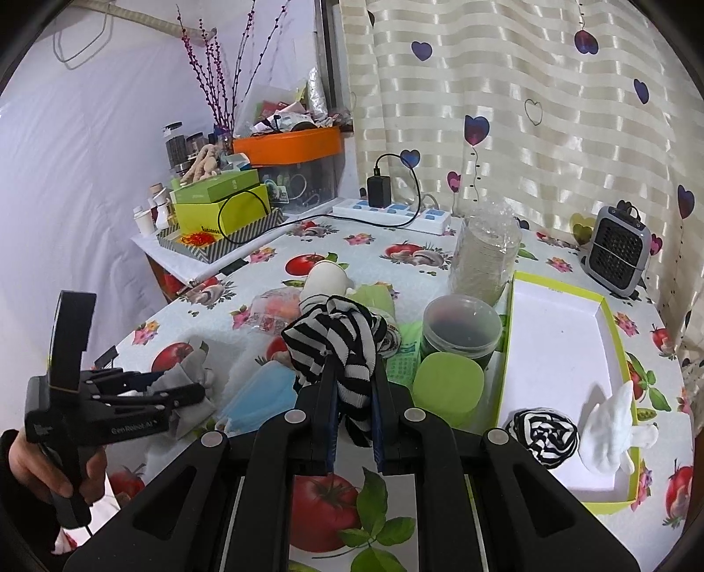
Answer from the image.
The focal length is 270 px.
At what distance from the camera does the spot at (175, 289) appear?
A) 283 millimetres B) 1667 millimetres C) 511 millimetres D) 923 millimetres
Answer: D) 923 millimetres
How far is the spot at (575, 323) beyond the spot at (345, 408) as seen from the camera?
A) 92 millimetres B) 158 millimetres C) 53 millimetres
Answer: B) 158 millimetres
Which lies at the greater depth: the spot at (300, 357) or the spot at (139, 217)?
A) the spot at (300, 357) B) the spot at (139, 217)
Answer: B) the spot at (139, 217)
Camera-to-spot at (328, 453) range?
A) 69 millimetres B) 45 millimetres
Answer: A) 69 millimetres
In this picture, how far from the camera is the spot at (146, 251)?
A) 219 millimetres B) 379 millimetres C) 127 millimetres D) 656 millimetres
Answer: D) 656 millimetres
